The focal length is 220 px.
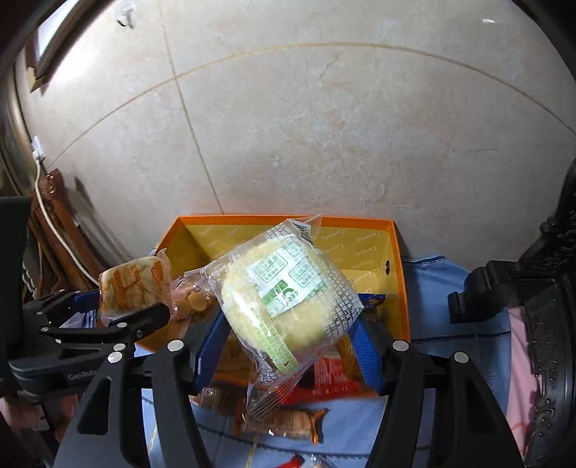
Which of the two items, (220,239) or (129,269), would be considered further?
(220,239)

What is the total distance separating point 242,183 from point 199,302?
161 mm

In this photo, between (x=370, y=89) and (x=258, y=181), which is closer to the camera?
(x=370, y=89)

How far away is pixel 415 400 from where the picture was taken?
4.5 cm

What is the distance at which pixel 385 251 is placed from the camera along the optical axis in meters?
0.298

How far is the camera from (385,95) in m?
0.160

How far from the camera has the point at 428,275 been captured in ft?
1.037

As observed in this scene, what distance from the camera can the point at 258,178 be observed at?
271 millimetres

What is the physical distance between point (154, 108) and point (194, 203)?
167 millimetres

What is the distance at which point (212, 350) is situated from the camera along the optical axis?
0.258 feet

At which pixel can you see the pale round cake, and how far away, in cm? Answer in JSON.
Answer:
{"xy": [288, 306], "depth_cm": 9.1}

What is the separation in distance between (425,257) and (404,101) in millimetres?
235

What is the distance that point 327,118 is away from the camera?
19.6cm

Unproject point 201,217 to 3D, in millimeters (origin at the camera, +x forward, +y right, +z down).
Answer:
(324, -136, -43)

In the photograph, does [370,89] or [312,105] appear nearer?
[370,89]

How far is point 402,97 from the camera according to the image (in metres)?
0.156

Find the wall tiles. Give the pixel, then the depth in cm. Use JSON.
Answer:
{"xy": [324, 126], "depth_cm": 20.2}

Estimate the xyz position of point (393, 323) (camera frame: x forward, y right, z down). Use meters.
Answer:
(0.213, 0.113, 0.086)

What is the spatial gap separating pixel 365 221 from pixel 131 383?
0.286 meters
